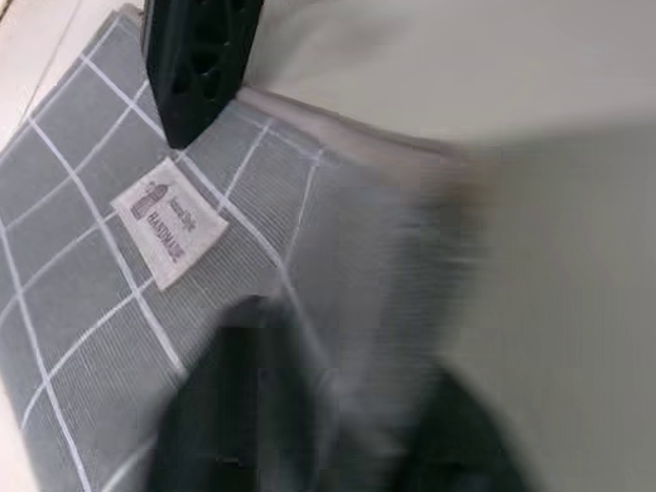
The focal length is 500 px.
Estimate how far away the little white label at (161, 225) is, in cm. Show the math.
Real size ≈ 2.2 cm
Endpoints: (138, 246), (198, 194)
Size in the image = √((198 − 138)² + (246 − 194)²) = 79 px
Distance = focal length × real size ÷ size in the image = 500 × 2.2 ÷ 79 = 13.9 cm
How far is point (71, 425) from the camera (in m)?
0.12
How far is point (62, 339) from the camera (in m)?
0.14
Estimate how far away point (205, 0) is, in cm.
12.0
